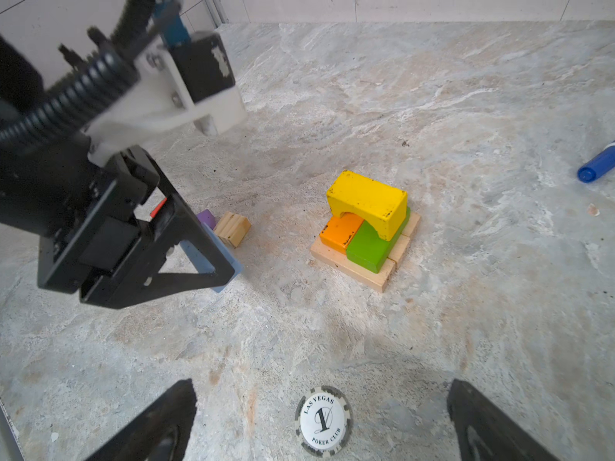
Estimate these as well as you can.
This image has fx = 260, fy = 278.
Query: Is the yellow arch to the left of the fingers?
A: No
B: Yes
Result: A
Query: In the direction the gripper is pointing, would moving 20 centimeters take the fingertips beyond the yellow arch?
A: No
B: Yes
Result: B
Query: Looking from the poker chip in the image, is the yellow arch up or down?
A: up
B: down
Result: A
